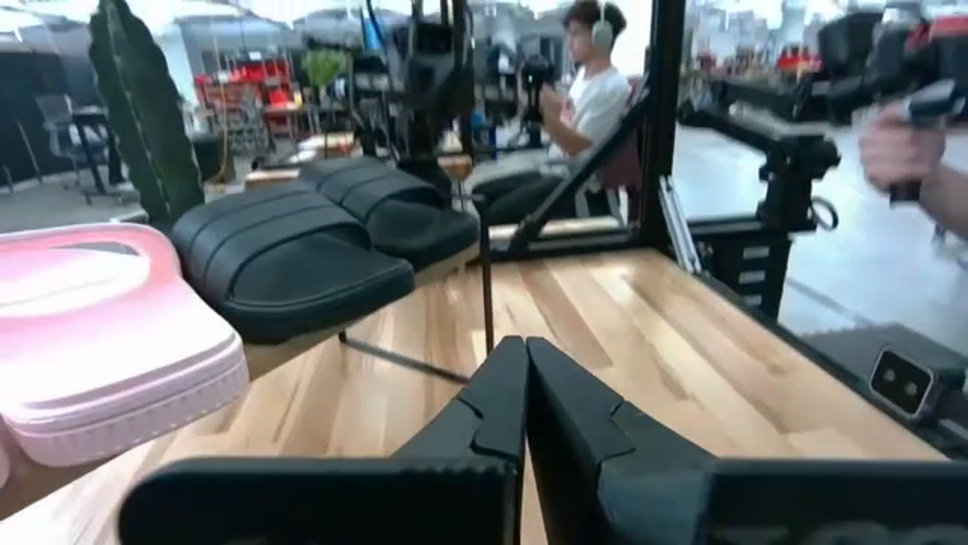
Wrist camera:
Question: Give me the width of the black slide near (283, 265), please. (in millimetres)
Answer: 97 millimetres

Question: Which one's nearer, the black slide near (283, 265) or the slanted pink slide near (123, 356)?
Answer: the slanted pink slide

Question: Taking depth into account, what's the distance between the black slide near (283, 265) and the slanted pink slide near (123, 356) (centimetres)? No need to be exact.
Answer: 9 centimetres

